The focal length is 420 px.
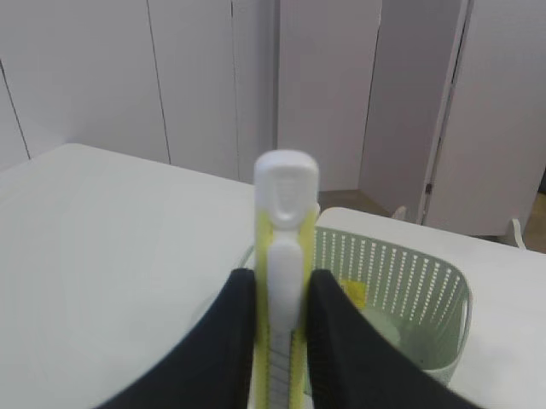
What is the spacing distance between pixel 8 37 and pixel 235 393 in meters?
0.896

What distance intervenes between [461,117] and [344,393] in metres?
1.643

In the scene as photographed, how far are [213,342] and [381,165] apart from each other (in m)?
1.861

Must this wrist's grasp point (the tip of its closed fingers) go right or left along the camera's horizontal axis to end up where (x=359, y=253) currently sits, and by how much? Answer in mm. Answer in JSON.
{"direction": "right", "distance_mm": 95}

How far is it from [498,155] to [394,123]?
40.6 centimetres

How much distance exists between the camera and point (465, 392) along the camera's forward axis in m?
0.404

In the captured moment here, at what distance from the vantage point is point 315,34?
1682 mm

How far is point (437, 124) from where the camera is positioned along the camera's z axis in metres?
1.571

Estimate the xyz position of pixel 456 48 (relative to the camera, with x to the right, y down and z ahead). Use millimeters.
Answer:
(623, -483, 1441)

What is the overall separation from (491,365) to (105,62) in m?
0.945

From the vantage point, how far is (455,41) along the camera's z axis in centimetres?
142.6

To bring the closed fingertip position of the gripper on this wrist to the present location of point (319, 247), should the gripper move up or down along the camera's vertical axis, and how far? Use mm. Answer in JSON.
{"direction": "down", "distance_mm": 35}

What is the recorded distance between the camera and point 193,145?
4.450 feet

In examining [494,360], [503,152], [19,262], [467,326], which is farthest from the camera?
[503,152]

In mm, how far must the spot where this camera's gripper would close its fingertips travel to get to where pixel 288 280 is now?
20

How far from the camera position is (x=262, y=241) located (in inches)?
4.05

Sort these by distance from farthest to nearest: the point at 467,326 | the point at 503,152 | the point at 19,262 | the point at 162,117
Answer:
the point at 503,152 > the point at 162,117 > the point at 19,262 > the point at 467,326

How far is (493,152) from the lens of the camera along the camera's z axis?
1.598 m

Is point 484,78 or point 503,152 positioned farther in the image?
point 503,152

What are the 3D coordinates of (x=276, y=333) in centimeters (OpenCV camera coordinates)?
(0.1, 3.7, 10.8)

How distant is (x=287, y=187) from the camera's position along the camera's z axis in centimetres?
9.9

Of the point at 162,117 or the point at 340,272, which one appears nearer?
the point at 340,272

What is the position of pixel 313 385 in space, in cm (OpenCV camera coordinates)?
(1.0, 4.9, 10.6)

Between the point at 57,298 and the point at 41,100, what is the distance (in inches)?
19.83

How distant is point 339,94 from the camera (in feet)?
5.878

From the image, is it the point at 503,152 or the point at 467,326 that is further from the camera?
the point at 503,152

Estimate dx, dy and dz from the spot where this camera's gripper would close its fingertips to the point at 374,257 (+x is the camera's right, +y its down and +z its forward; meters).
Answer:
(0.110, 0.043, 0.349)
